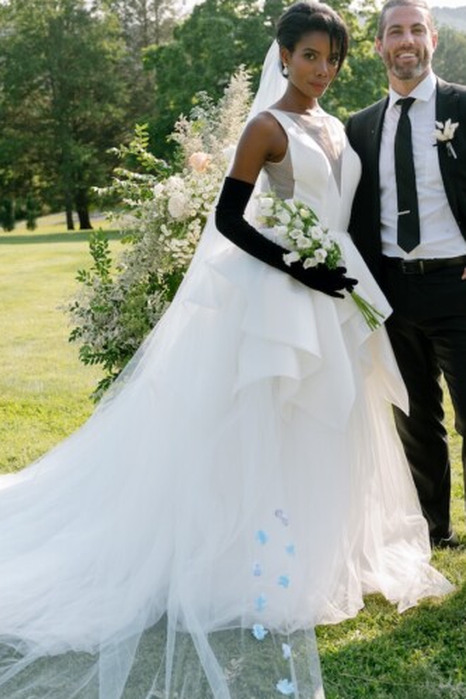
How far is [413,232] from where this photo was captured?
4.75m

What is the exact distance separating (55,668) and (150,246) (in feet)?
9.11

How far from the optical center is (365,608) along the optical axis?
4.84 metres

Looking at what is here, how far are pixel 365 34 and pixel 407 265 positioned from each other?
25.1m

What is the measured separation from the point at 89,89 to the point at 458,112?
38525 millimetres

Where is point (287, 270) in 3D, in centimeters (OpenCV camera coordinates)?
(25, -36, 446)

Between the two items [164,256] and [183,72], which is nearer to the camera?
[164,256]

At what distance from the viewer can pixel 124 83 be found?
4220 cm

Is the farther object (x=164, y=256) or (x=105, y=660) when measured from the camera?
(x=164, y=256)

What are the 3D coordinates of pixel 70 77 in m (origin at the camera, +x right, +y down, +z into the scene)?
(-6.59, -11.08, 40.27)

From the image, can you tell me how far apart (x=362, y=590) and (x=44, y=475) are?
171cm

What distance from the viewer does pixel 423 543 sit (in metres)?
5.20

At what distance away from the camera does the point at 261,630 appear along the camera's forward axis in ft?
13.0

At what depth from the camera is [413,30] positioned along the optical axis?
4.63m

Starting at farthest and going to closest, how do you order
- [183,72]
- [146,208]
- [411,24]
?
[183,72] > [146,208] > [411,24]

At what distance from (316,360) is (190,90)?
26.4m

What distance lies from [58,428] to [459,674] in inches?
198

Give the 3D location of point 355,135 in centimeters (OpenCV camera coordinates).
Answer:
(62, -108, 494)

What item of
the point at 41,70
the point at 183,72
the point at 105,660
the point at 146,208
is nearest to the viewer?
the point at 105,660

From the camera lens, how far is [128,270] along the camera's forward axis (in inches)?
240

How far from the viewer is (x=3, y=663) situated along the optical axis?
395cm

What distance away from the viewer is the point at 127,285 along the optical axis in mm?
6113

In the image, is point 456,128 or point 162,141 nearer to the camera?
point 456,128
